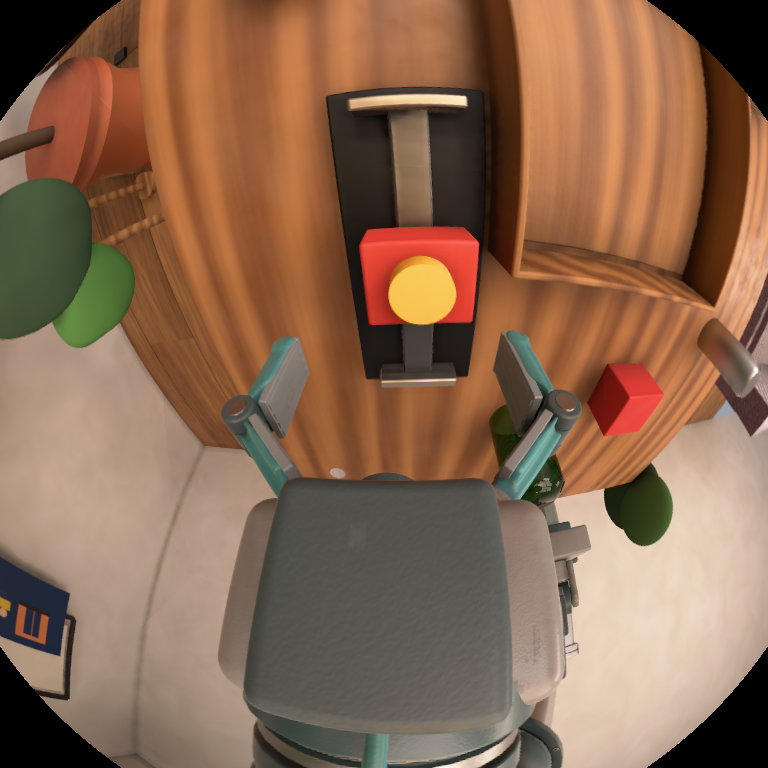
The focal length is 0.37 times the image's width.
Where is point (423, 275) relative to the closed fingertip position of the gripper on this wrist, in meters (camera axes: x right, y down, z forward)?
(0.009, -0.030, -0.023)

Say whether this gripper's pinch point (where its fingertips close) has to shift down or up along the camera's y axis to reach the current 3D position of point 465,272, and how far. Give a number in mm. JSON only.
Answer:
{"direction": "up", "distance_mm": 37}

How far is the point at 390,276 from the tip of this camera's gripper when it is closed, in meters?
0.036

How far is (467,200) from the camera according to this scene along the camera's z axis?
0.139m

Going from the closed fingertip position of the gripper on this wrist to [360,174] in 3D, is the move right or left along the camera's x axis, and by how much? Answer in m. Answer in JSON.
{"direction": "left", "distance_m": 0.021}

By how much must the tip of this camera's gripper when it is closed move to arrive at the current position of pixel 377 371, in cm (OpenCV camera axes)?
(-1.3, 0.5, 10.2)

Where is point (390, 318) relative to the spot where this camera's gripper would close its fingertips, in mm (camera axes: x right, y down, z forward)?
(-4, -18, 6)

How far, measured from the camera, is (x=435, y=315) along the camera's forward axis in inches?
4.94

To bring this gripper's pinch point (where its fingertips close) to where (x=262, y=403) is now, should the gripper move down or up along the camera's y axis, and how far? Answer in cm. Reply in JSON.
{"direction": "down", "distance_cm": 2.3}

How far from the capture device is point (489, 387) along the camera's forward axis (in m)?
0.255

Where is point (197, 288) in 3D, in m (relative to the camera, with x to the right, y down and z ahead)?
(-0.158, -0.081, 0.191)

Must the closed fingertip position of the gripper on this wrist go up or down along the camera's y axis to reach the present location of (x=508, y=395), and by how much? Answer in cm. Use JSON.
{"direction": "down", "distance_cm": 2.1}

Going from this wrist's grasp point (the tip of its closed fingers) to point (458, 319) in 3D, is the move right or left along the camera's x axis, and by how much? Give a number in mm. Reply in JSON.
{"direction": "right", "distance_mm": 31}

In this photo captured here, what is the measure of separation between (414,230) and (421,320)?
4.9 cm

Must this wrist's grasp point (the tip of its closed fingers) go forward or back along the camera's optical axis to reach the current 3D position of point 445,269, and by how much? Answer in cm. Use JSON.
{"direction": "back", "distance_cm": 2.1}

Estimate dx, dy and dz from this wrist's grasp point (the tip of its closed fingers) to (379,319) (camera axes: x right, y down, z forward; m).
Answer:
(-0.010, -0.017, 0.007)

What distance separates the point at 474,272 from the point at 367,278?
0.168 ft

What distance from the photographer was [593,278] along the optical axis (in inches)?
4.91

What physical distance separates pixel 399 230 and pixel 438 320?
5.3 centimetres

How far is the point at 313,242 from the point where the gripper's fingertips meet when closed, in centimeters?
10.3
